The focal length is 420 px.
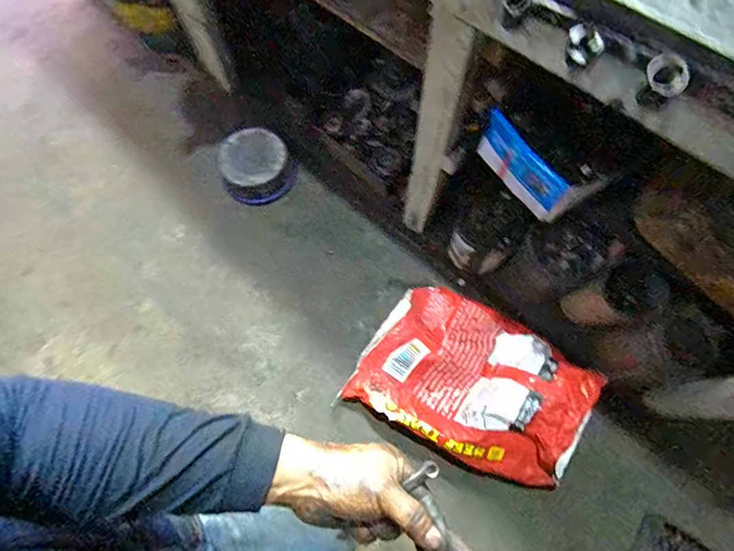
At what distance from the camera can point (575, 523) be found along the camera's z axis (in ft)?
3.40

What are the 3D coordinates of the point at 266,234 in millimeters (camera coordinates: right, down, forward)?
(-303, -125, 1257)

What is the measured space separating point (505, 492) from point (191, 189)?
124.8 centimetres

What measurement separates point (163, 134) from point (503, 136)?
1190mm

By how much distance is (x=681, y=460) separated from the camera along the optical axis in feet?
3.26

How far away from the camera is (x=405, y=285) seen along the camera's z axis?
1.18m

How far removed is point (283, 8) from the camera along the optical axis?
1.09 metres

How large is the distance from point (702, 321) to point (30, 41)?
226.6cm

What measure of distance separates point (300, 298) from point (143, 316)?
45.5 centimetres

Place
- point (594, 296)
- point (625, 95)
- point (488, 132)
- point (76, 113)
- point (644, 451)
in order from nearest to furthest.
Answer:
point (625, 95) < point (488, 132) < point (594, 296) < point (644, 451) < point (76, 113)

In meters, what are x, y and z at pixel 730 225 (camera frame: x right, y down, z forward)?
(0.549, -0.076, 0.629)

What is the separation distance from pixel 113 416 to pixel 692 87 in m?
0.61

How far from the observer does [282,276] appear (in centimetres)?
121.5

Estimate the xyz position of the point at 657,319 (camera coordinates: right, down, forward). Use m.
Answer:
(0.570, 0.086, 0.814)

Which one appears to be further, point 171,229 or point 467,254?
point 171,229

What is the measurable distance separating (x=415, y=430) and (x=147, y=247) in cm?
93.7

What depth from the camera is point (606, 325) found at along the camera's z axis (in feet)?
2.98

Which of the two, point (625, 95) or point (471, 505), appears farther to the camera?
point (471, 505)

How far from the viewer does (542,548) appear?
1.03m

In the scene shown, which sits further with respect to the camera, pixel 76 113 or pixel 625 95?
pixel 76 113

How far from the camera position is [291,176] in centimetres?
126.2

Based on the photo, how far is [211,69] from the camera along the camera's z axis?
131.7cm

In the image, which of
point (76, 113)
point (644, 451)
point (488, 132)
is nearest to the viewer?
point (488, 132)
